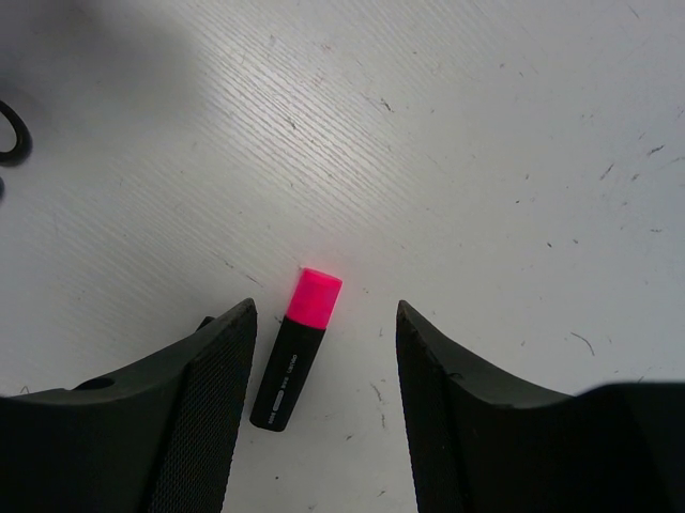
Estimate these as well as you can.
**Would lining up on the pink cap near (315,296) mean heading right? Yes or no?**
No

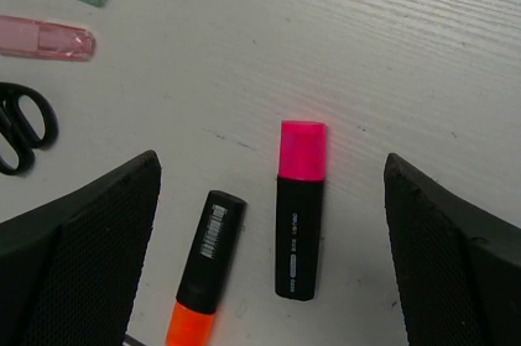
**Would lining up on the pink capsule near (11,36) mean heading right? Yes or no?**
No

